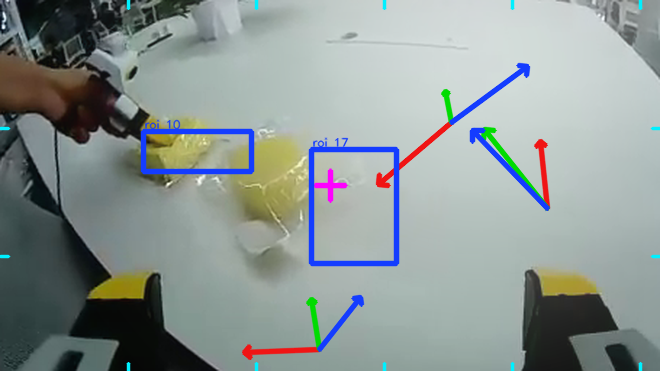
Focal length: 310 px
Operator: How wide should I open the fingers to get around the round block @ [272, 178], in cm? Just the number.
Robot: 7.5
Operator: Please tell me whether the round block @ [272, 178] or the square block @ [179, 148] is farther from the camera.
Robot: square block
